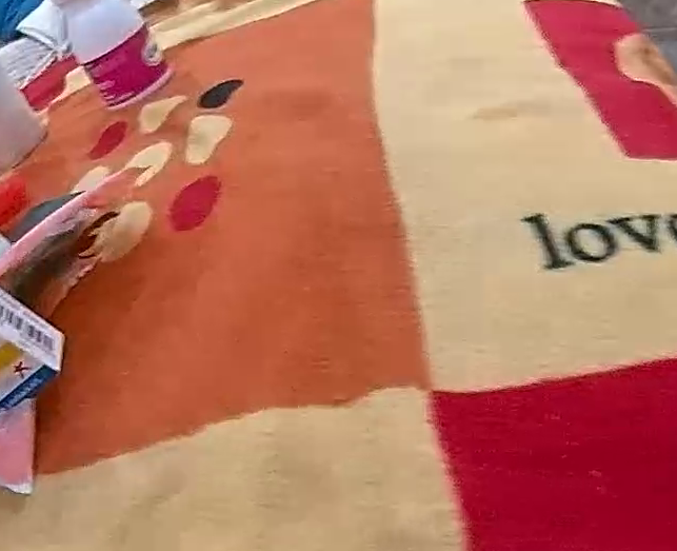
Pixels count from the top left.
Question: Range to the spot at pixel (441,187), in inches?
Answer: Maybe 8.6 in.

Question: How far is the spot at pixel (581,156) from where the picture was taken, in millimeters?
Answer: Roughly 210 mm from the viewpoint.

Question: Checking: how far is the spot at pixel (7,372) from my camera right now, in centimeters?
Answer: Its depth is about 20.6 cm.

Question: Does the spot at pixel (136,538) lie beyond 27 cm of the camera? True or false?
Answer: false

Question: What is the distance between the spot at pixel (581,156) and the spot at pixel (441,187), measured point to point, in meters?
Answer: Close to 0.049 m.

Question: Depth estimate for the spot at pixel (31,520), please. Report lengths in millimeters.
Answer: It's 189 mm away.

